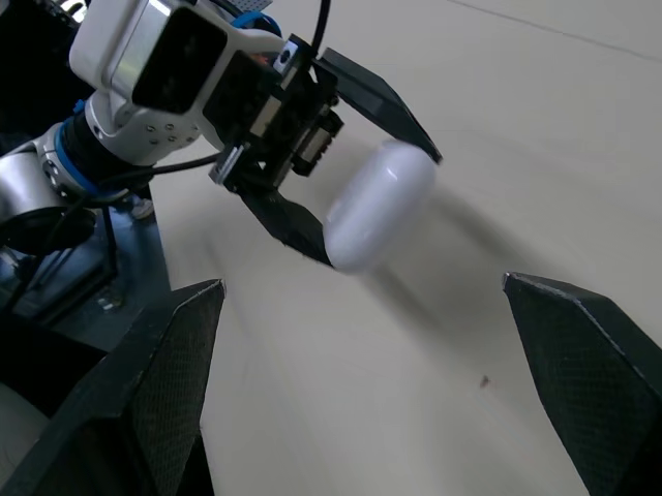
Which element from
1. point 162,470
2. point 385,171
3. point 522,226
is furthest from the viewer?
point 522,226

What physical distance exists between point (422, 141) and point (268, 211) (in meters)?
0.075

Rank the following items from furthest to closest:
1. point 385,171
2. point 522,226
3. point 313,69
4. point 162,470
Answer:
point 522,226
point 313,69
point 385,171
point 162,470

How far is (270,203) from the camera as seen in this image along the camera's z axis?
0.627 feet

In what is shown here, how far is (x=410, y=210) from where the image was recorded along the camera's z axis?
139 mm

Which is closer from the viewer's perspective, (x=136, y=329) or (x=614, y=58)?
(x=136, y=329)

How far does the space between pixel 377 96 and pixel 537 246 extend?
13.1 cm

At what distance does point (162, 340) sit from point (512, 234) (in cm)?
22.4

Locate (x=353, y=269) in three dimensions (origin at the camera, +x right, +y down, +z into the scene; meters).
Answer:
(0.008, 0.007, 0.151)

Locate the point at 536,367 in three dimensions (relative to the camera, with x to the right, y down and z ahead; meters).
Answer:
(0.045, 0.025, 0.088)

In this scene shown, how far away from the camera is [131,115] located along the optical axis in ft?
0.905

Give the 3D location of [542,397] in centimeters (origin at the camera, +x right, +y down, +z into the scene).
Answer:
(4.5, 3.1, 8.5)

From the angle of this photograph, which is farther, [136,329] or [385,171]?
[385,171]

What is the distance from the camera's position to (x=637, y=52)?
0.889 feet

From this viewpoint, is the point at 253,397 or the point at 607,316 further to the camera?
the point at 253,397

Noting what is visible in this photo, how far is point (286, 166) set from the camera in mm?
203

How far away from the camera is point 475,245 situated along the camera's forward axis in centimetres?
24.9

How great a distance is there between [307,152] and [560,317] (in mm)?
154

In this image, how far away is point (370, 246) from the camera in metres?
0.144

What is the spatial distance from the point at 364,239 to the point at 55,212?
0.913 ft

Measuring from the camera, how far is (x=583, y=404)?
7.1 centimetres

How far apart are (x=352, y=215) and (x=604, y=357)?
0.094 m

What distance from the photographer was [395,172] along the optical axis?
0.136 meters
